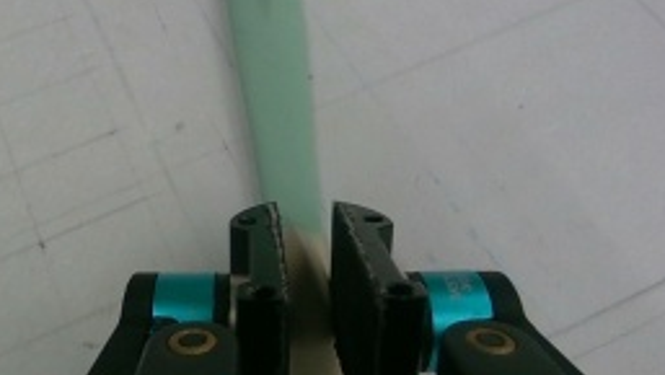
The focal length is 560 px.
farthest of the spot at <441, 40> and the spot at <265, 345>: spot at <441, 40>
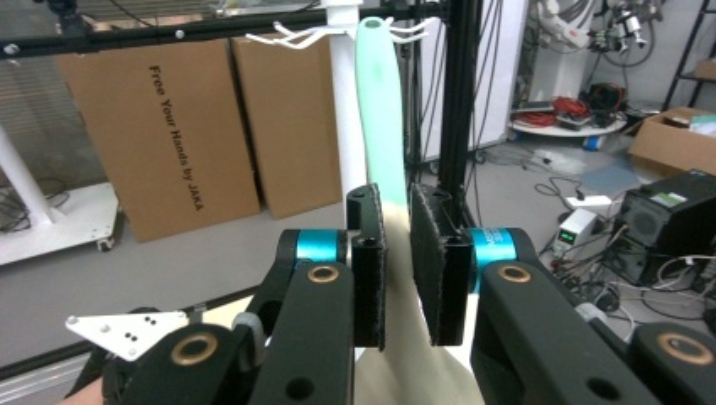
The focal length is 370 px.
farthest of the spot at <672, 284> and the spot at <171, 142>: spot at <171, 142>
